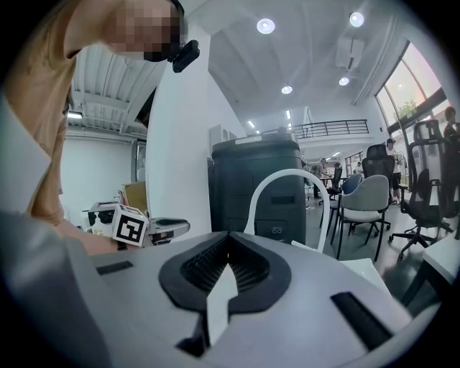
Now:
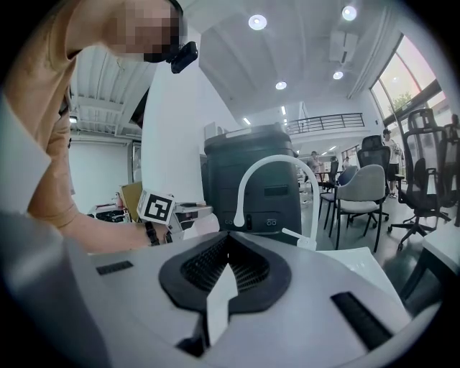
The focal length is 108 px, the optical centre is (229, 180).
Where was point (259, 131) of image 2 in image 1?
[269, 140]
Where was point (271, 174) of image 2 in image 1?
[279, 182]
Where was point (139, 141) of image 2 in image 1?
[143, 141]
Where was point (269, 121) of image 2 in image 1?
[274, 125]
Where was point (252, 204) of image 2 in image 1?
[258, 212]
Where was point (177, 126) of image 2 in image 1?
[186, 130]
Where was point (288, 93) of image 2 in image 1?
[294, 97]
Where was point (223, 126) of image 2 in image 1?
[229, 129]
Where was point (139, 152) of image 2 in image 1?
[143, 151]
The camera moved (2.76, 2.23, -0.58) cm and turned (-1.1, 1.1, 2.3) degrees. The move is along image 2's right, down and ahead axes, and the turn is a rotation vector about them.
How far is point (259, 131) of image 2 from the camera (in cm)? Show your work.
In image 1: (269, 140)
Lens distortion: small
Without the rotation = (269, 140) rotated by (1.1, -1.1, -2.3) degrees = (265, 136)
Disparity in x = 265 - 259 = 6 px, too small to triangulate
Depth ≈ 46.7 cm
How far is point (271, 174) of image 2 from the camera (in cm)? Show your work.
In image 1: (279, 182)
Lens distortion: small
Without the rotation = (279, 182) rotated by (1.1, -1.1, -2.3) degrees = (277, 178)
Disparity in x = 277 - 271 = 6 px, too small to triangulate
Depth ≈ 51.6 cm
